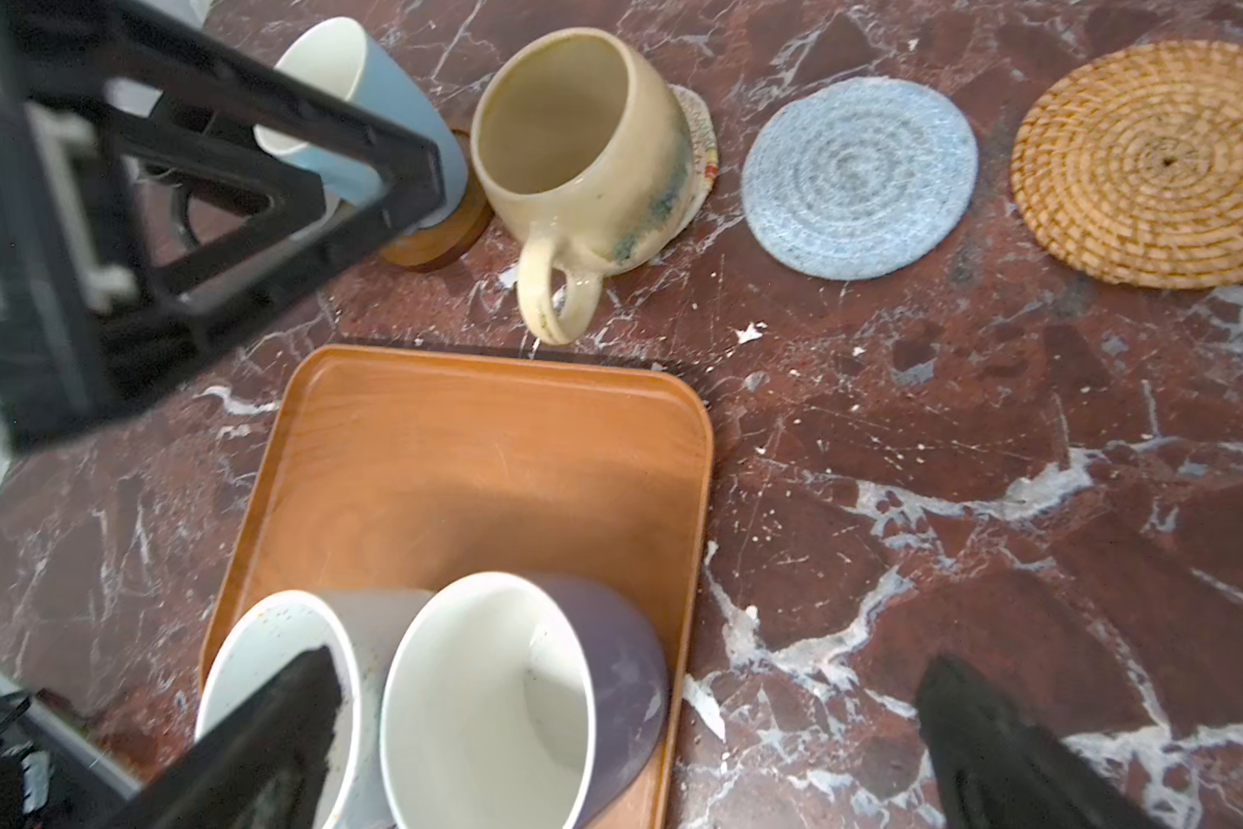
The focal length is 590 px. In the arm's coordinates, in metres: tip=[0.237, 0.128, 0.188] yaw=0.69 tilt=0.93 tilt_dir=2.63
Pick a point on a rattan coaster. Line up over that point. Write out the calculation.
Rattan coaster: at (1187, 160)
Where the gripper would land: (799, 625)
Error right in the picture ≈ 0.171 m
Error up in the picture ≈ 0.161 m
Picture right, in the arm's axes = (cos(yaw), sin(yaw)) = (cos(0.69), sin(0.69)) = (0.771, 0.637)
Picture up, in the arm's axes = (-sin(yaw), cos(yaw)) = (-0.637, 0.771)
Move = error right * picture right + error up * picture up = 0.171 * (0.771, 0.637) + 0.161 * (-0.637, 0.771) = (0.029, 0.233) m
Goal = tip + move = (0.237, 0.128) + (0.029, 0.233) = (0.266, 0.361) m
Length of the move = sqrt(0.029^2 + 0.233^2) = 0.235 m
Lined up before moving (within 0.02 m)? 0.235 >= 0.02, so no
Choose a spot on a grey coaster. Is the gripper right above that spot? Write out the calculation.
Grey coaster: at (858, 181)
Where the gripper would land: (799, 625)
Error right in the picture ≈ 0.053 m
Error up in the picture ≈ 0.186 m
Picture right, in the arm's axes = (cos(yaw), sin(yaw)) = (cos(0.69), sin(0.69)) = (0.771, 0.637)
Picture up, in the arm's axes = (-sin(yaw), cos(yaw)) = (-0.637, 0.771)
Move = error right * picture right + error up * picture up = 0.053 * (0.771, 0.637) + 0.186 * (-0.637, 0.771) = (-0.078, 0.177) m
Goal = tip + move = (0.237, 0.128) + (-0.078, 0.177) = (0.159, 0.305) m
Length of the move = sqrt((-0.078)^2 + 0.177^2) = 0.193 m
Lined up (within 0.02 m)? 0.193 >= 0.02, so no
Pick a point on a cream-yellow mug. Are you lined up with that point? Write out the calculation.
Cream-yellow mug: at (580, 124)
Where the gripper would land: (799, 625)
Error right in the picture ≈ -0.077 m
Error up in the picture ≈ 0.231 m
Picture right, in the arm's axes = (cos(yaw), sin(yaw)) = (cos(0.69), sin(0.69)) = (0.771, 0.637)
Picture up, in the arm's axes = (-sin(yaw), cos(yaw)) = (-0.637, 0.771)
Move = error right * picture right + error up * picture up = -0.077 * (0.771, 0.637) + 0.231 * (-0.637, 0.771) = (-0.207, 0.129) m
Goal = tip + move = (0.237, 0.128) + (-0.207, 0.129) = (0.030, 0.257) m
Length of the move = sqrt((-0.207)^2 + 0.129^2) = 0.244 m
Lined up (within 0.02 m)? 0.244 >= 0.02, so no
